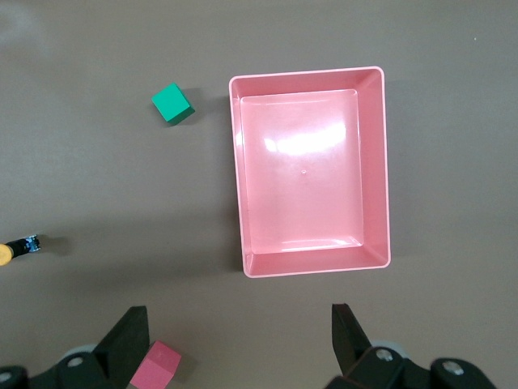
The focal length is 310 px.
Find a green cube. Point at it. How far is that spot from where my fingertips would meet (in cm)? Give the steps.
Where the fingertips would meet: pixel (240, 309), depth: about 16.4 cm
Green cube: pixel (170, 100), depth: about 53.0 cm
Ahead = object depth - fingertip depth = 53.0 - 16.4 = 36.6 cm
Right of the fingertips: about -14.3 cm
Down from the fingertips: about -22.0 cm
Distance = sqrt(ahead^2 + right^2 + down^2) = sqrt(36.6^2 + (-14.3)^2 + (-22.0)^2) = 45.0 cm
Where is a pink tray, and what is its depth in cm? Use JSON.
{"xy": [310, 139], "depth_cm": 58.0}
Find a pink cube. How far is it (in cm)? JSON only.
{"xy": [157, 369], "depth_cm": 56.7}
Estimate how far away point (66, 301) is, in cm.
61.4
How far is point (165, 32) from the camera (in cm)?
55.8
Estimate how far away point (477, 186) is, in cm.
59.0
